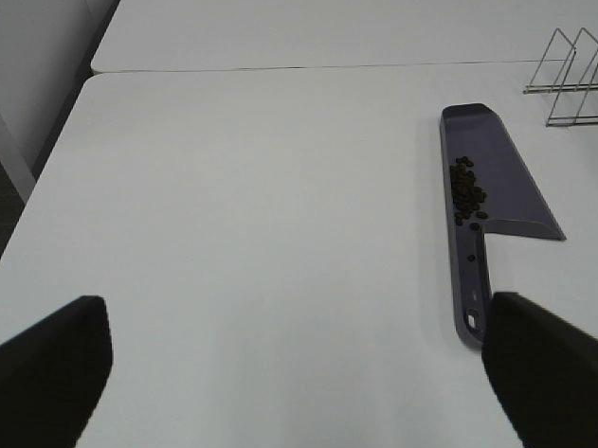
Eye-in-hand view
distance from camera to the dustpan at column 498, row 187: 49.0cm.
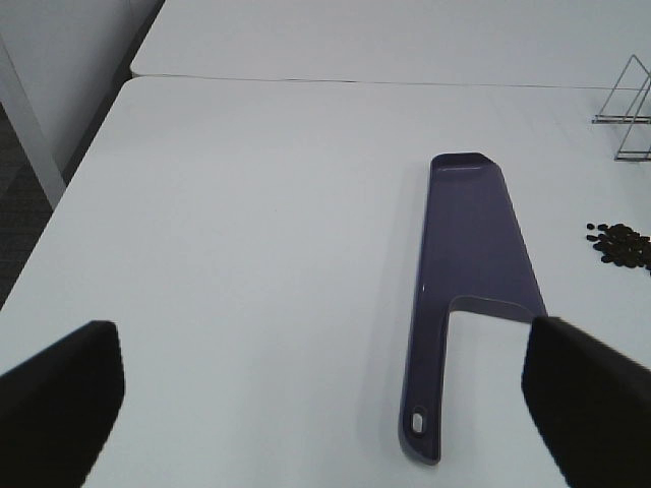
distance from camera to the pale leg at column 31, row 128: 51.0cm.
